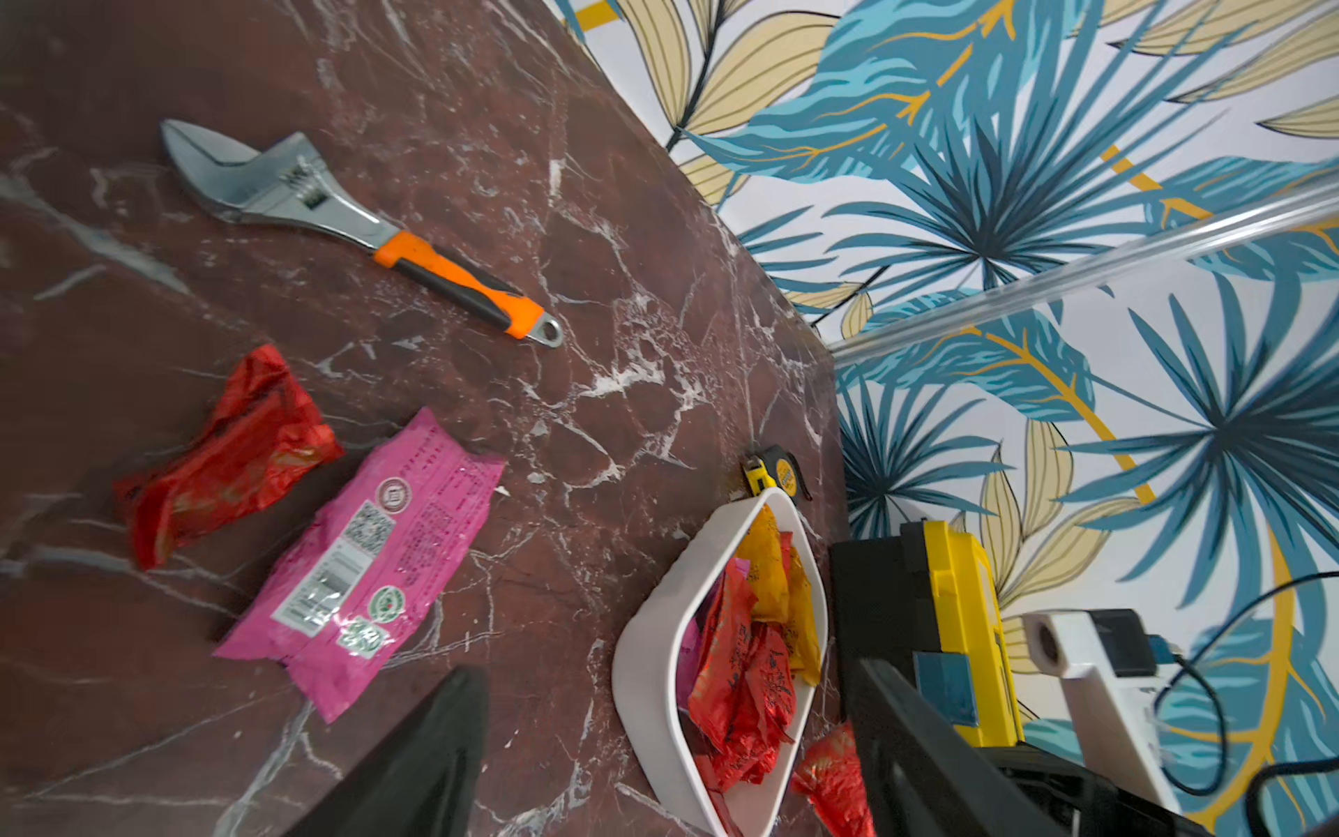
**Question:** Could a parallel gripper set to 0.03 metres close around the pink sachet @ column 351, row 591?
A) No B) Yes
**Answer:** A

